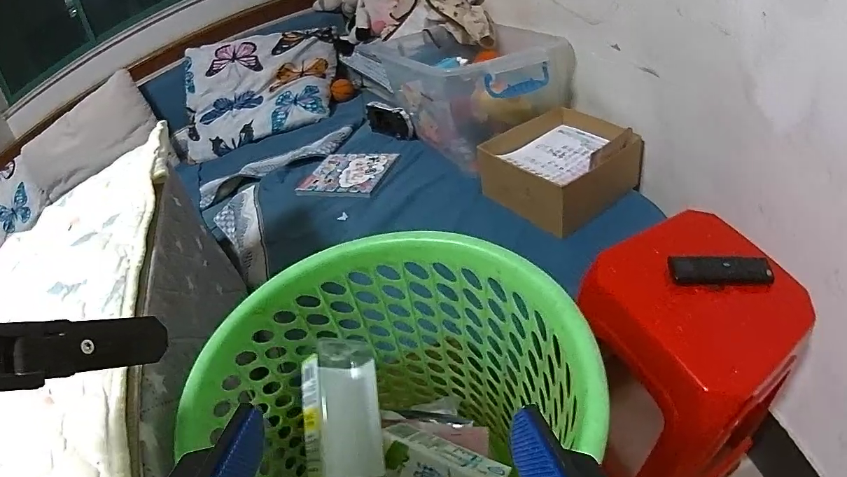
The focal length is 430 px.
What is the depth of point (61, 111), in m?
1.709
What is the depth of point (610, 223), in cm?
68.0
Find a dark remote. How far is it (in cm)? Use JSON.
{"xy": [689, 269], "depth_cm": 43.4}
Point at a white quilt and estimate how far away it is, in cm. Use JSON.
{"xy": [54, 443], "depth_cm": 22.1}
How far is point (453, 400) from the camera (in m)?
0.401
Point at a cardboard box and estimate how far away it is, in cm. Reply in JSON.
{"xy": [556, 209], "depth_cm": 65.1}
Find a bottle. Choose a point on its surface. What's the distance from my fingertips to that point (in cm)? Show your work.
Where the fingertips would meet: at (391, 418), depth ≈ 12.9 cm
Bottle: at (346, 471), depth ≈ 30.9 cm
Forward = object depth - fingertip depth = 30.9 - 12.9 = 18.0 cm
Right of the fingertips ≈ -3.2 cm
Down from the fingertips ≈ 9.5 cm
Total distance = √(forward² + right² + down²) = √(18.0² + (-3.2)² + 9.5²) = 20.6 cm
